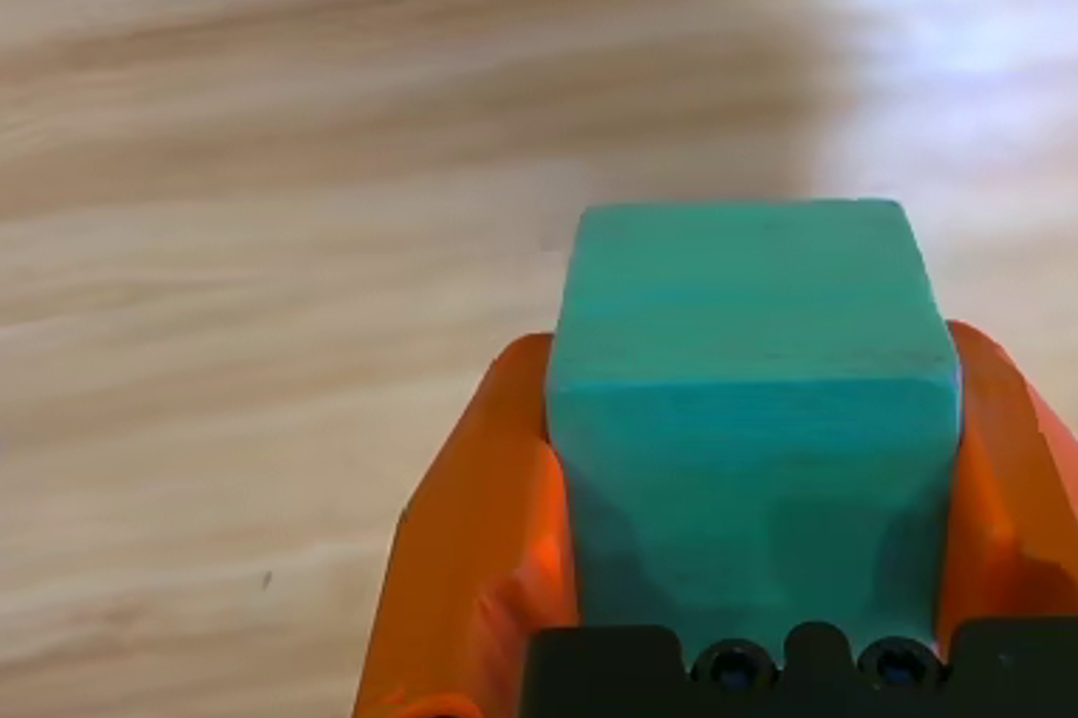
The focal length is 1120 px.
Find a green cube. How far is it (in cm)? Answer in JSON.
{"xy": [754, 377], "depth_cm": 10.8}
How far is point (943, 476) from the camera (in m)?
0.111
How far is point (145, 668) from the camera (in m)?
0.239
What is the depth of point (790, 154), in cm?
18.2
